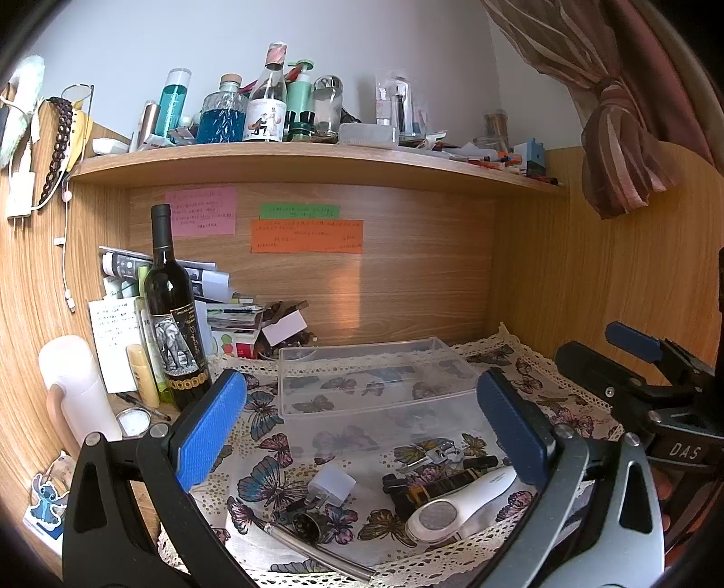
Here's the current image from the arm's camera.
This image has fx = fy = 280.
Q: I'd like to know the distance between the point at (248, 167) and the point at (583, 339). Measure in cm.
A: 56.9
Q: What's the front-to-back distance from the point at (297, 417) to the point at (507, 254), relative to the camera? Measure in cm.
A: 29.8
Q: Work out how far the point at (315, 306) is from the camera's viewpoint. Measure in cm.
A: 52.2
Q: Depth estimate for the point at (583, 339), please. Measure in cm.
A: 35.3
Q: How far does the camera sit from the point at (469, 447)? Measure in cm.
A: 28.9
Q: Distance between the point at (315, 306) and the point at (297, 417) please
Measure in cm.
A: 29.2
